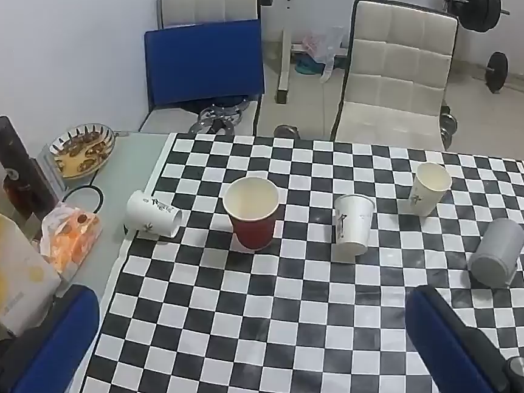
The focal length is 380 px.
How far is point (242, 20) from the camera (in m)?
1.361
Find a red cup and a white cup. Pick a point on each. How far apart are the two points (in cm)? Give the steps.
Red cup: at (248, 200), depth ≈ 60.1 cm
White cup: at (431, 181), depth ≈ 62.8 cm
Offset in the image plane ≈ 33.4 cm
Depth offset = 62.8 − 60.1 = 2.7 cm
Distance = √(offset in the image plane² + depth offset²) = √(33.4² + 2.7²) = 33.5 cm
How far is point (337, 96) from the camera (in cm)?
221.1
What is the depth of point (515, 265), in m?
0.532
